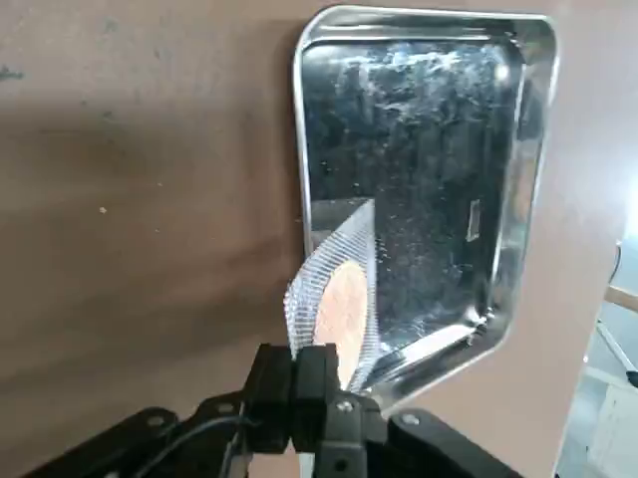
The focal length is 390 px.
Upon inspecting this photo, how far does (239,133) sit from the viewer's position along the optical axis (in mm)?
189

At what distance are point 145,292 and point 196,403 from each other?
0.263ft

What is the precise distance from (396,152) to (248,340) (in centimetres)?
14.7

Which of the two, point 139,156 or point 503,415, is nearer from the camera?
point 139,156

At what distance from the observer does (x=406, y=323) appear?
0.30 meters

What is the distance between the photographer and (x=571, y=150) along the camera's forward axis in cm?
34.7

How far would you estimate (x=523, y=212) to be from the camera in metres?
0.31

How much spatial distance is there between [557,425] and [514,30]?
557 millimetres

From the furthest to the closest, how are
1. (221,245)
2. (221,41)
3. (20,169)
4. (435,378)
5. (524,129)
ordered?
1. (435,378)
2. (524,129)
3. (221,245)
4. (221,41)
5. (20,169)

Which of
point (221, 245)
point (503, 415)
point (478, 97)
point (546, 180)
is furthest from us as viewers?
point (503, 415)

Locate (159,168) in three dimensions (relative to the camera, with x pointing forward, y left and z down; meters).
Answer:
(0.175, 0.074, -0.034)

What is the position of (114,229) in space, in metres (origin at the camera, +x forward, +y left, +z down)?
(0.173, 0.094, -0.006)

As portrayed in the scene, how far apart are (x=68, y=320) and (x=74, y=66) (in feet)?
0.36

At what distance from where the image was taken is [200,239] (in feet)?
0.64

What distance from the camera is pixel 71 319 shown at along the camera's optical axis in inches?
6.91

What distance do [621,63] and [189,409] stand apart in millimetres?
448

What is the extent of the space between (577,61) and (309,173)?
259 millimetres

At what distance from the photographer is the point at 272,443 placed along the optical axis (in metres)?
0.11

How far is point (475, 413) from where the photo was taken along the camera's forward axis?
41.1 cm

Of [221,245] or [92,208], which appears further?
[221,245]

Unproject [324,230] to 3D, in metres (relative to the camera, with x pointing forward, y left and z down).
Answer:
(0.232, -0.001, -0.008)

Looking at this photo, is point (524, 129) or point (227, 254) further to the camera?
point (524, 129)

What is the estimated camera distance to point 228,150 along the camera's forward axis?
0.19m
